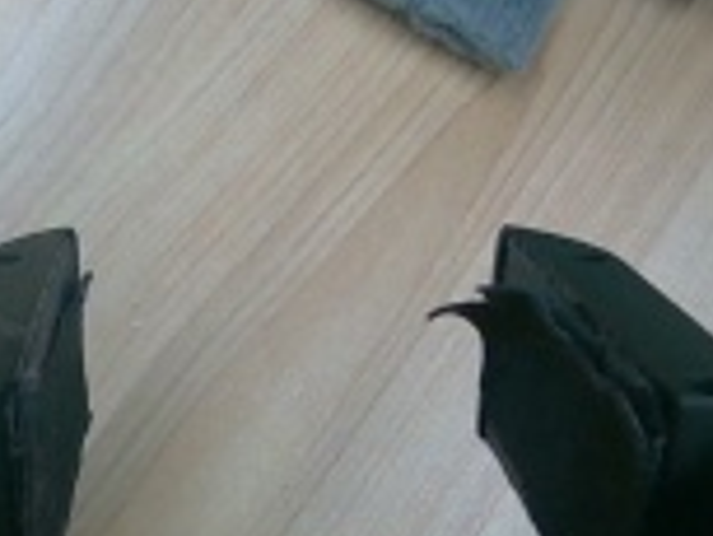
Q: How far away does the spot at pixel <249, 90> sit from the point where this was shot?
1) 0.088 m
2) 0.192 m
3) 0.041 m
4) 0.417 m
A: 2)
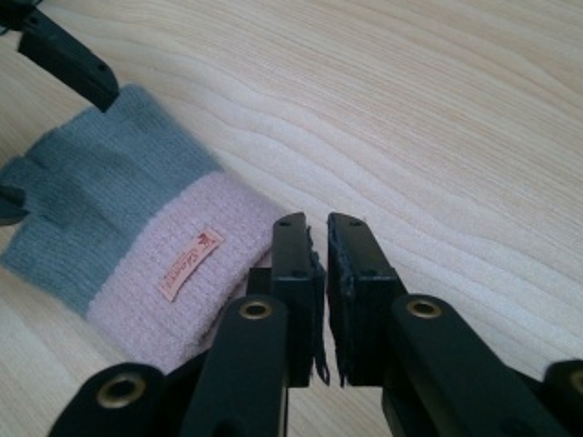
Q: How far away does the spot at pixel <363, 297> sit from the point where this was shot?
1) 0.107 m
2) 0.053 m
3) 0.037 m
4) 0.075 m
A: 4)
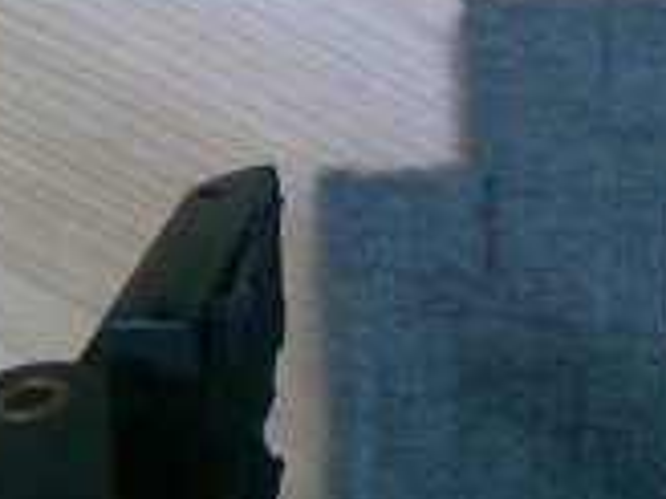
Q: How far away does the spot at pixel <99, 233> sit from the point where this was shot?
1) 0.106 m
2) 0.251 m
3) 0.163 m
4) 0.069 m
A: 3)
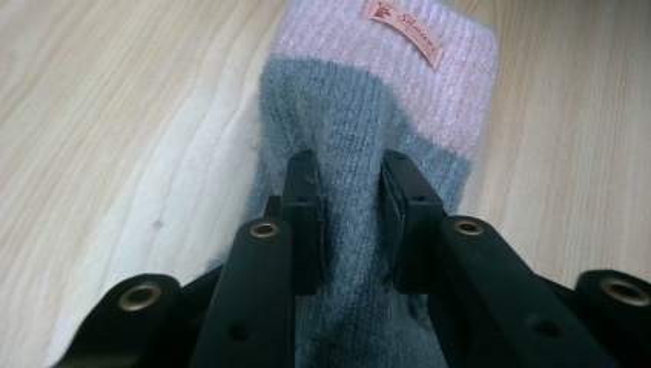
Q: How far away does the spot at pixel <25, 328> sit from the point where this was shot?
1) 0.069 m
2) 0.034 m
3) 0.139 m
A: 3)
